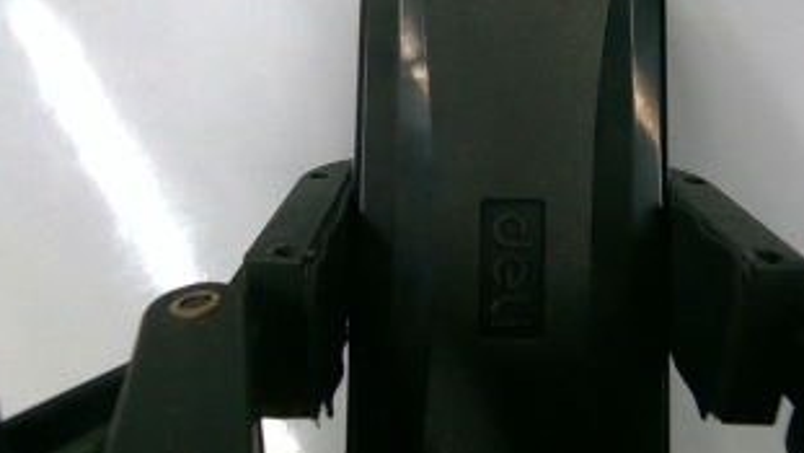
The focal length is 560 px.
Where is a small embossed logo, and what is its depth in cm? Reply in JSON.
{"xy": [513, 218], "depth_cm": 7.6}
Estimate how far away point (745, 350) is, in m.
0.064
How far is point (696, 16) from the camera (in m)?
0.128
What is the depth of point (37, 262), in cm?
11.3
